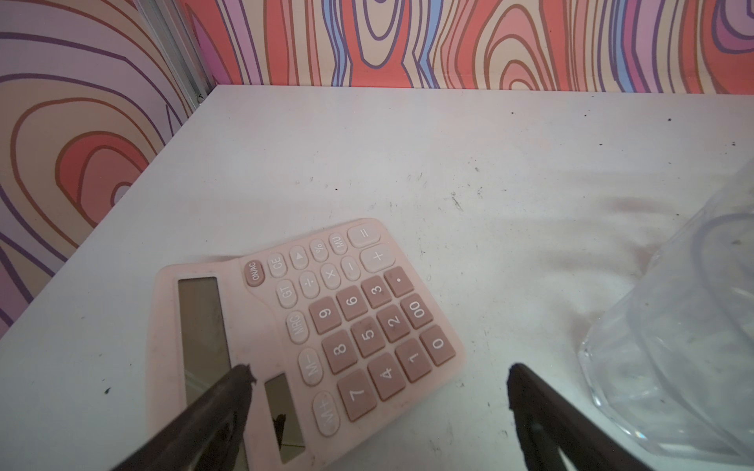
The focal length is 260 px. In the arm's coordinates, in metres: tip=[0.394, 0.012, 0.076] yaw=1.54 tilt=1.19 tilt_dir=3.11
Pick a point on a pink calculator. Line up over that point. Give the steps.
Pink calculator: pixel (326, 326)
Going straight down, the gripper lands at: (376, 409)
Gap right in the image ≈ -0.028 m
Gap up in the image ≈ 0.037 m
Image right, in the arm's axes = (cos(yaw), sin(yaw)) = (cos(1.54), sin(1.54)) = (0.031, 1.000)
Image up, in the arm's axes = (-sin(yaw), cos(yaw)) = (-1.000, 0.031)
Move = gap right * image right + gap up * image up = -0.028 * (0.031, 1.000) + 0.037 * (-1.000, 0.031) = (-0.038, -0.027) m
New position = tip + move = (0.394, 0.012) + (-0.038, -0.027) = (0.356, -0.015) m
Length of the move = sqrt((-0.038)^2 + (-0.027)^2) = 0.047 m
Already lined up (within 0.02 m)? 0.047 >= 0.02, so no
